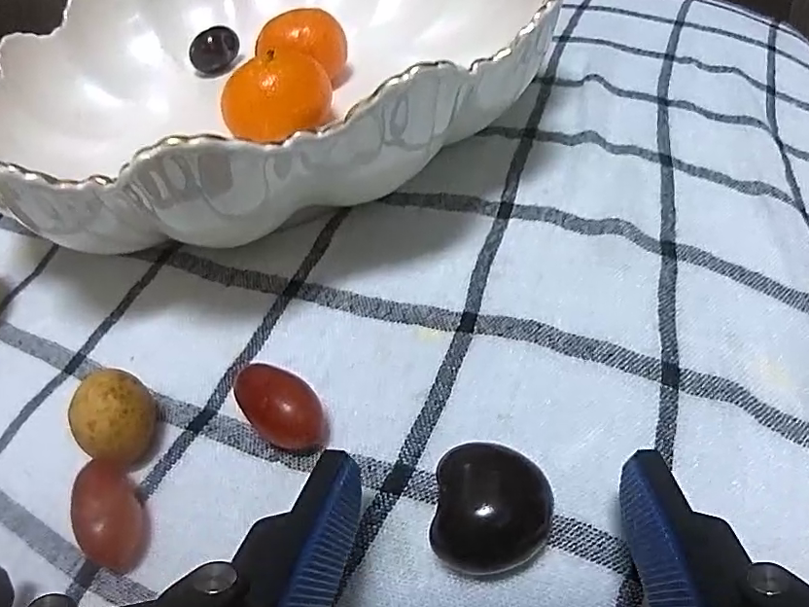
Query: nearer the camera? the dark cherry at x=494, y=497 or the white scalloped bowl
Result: dark cherry
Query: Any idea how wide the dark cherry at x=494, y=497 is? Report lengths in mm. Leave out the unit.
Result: 23
